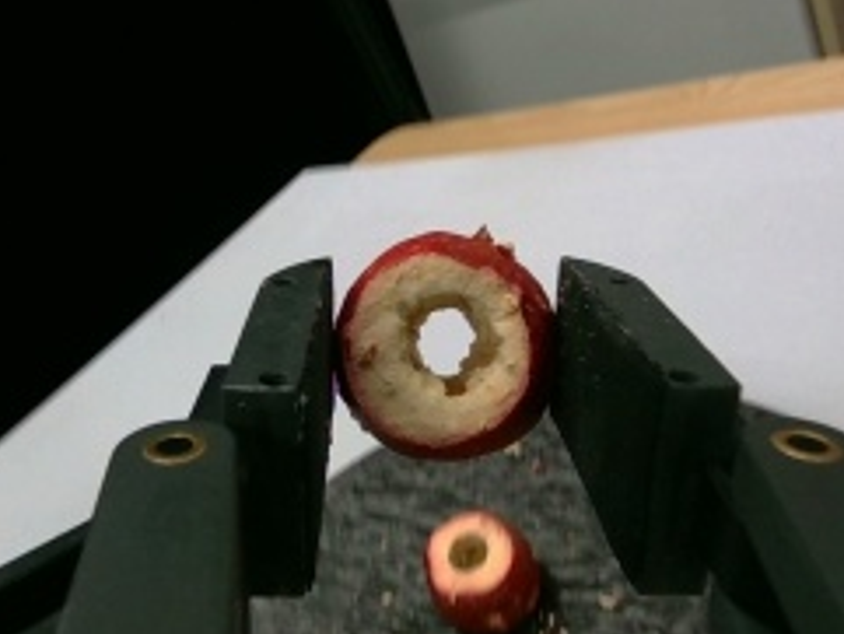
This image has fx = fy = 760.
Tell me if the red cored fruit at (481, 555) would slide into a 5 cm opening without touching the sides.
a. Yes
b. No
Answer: a. Yes
